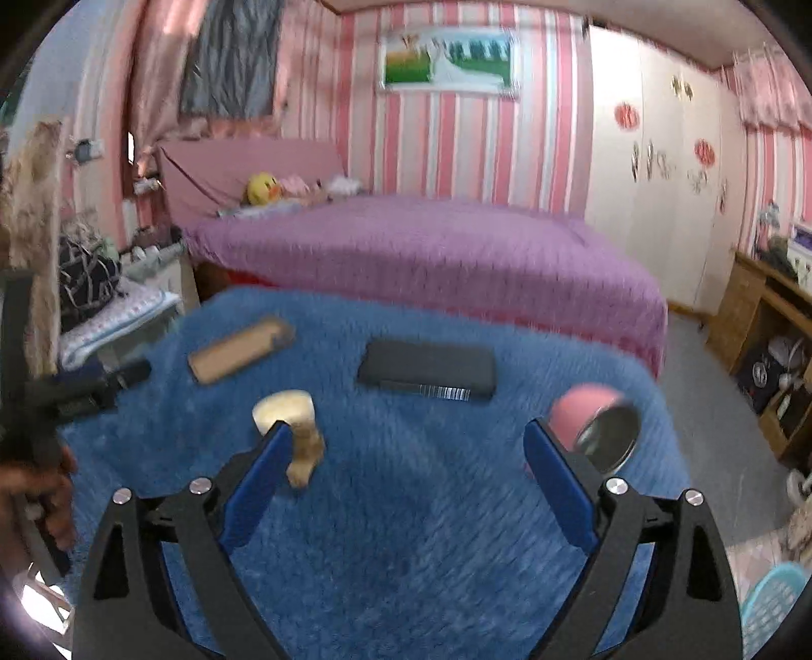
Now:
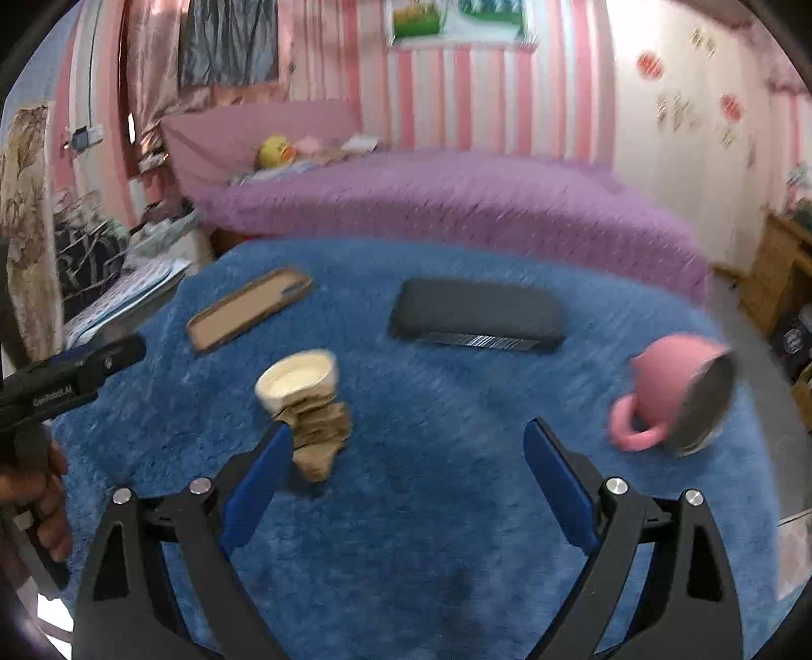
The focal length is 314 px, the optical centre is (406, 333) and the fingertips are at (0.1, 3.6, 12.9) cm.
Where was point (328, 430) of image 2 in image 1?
[308, 450]
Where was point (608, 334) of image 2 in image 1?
[536, 385]
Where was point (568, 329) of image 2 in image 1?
[500, 380]
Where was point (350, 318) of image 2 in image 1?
[326, 367]
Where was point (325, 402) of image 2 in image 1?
[308, 427]
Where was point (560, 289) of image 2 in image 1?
[500, 347]
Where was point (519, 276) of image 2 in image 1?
[466, 337]
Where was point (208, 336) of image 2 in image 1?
[208, 370]
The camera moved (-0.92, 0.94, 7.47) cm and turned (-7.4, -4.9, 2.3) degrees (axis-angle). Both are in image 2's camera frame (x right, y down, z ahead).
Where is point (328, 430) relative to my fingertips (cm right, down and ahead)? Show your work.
In image 1: (308, 450)
Lens distortion: too large to triangulate
Depth by eye ≈ 17.3 cm
Right of the camera ≈ -4.5 cm
Down from the camera ≈ 5.6 cm
Offset = (right, down, depth) - fingertips = (-4.5, 5.6, 17.3) - (0.1, 3.6, 12.9) = (-4.6, 2.0, 4.4) cm
Between the fingers? no
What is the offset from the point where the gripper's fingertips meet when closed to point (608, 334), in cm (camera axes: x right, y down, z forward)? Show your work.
In image 1: (536, 385)
Lens distortion: too large to triangulate
Depth by eye ≈ 25.2 cm
Right of the camera ≈ 19.1 cm
Down from the camera ≈ 0.1 cm
Offset = (right, down, depth) - fingertips = (19.1, 0.1, 25.2) - (0.1, 3.6, 12.9) = (19.0, -3.5, 12.3) cm
Between the fingers? no
